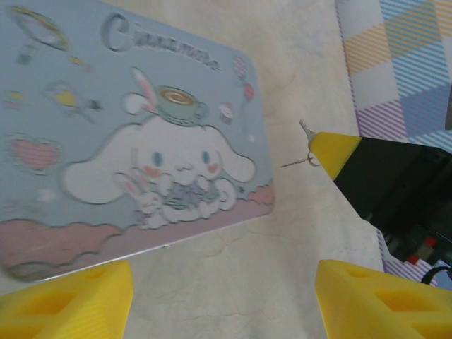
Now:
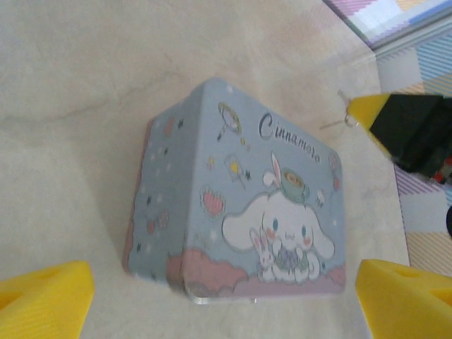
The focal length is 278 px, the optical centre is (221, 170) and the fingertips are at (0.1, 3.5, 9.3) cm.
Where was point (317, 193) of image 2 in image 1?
[220, 109]
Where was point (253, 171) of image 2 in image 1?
[103, 98]
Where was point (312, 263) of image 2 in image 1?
[224, 191]
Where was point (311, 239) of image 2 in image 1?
[219, 164]
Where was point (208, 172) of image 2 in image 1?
[15, 113]
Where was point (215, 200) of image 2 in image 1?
[40, 149]
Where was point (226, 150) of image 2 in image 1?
[44, 76]
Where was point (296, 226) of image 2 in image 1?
[192, 154]
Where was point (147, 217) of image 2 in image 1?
out of view
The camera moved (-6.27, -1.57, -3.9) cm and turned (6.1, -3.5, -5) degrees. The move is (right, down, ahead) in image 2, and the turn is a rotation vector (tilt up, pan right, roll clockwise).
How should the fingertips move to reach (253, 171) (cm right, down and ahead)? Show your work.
In image 1: (103, 98)
Lens distortion: small
With the camera's turn undone = (103, 98) rotated by (-6.1, 3.5, 5) degrees = (130, 121)
Shift in x = 130 - 253 = -123 px
Pixels from centre = 130 - 221 = -91 px
Depth = (focal length * move right - pixels from centre * move ahead) / shift = (278 * (-6.27) - (-91) * (-3.9)) / (-123) = (-1743.06 - 354.9) / (-123) = -2097.96 / (-123) = 17.1 cm
Right of the camera = (x - centre x) * depth / focal length = (253 - 221) * 17.1 / 278 = 2.0 cm
Down from the camera = (y - centre y) * depth / focal length = (171 - 170) * 17.1 / 278 = 0.1 cm
From the fingertips = (right, down, depth) - fingertips = (2.0, 0.1, 17.1) - (0.1, 3.5, 9.3) = (1.9, -3.4, 7.8) cm
Between the fingers? no
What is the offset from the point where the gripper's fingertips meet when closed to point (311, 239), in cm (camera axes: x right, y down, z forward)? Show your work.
In image 1: (219, 164)
Lens distortion: small
With the camera's turn undone = (219, 164) rotated by (-6.1, 3.5, 5) degrees = (235, 194)
Shift in x = 235 - 311 = -76 px
Pixels from centre = 235 - 221 = 14 px
Depth = (focal length * move right - pixels from centre * move ahead) / shift = (278 * (-6.27) - 14 * (-3.9)) / (-76) = (-1743.06 - (-54.6)) / (-76) = -1688.46 / (-76) = 22.2 cm
Right of the camera = (x - centre x) * depth / focal length = (311 - 221) * 22.2 / 278 = 7.2 cm
Down from the camera = (y - centre y) * depth / focal length = (239 - 170) * 22.2 / 278 = 5.5 cm
From the fingertips = (right, down, depth) - fingertips = (7.2, 5.5, 22.2) - (0.1, 3.5, 9.3) = (7.1, 2.0, 12.9) cm
Between the fingers? no
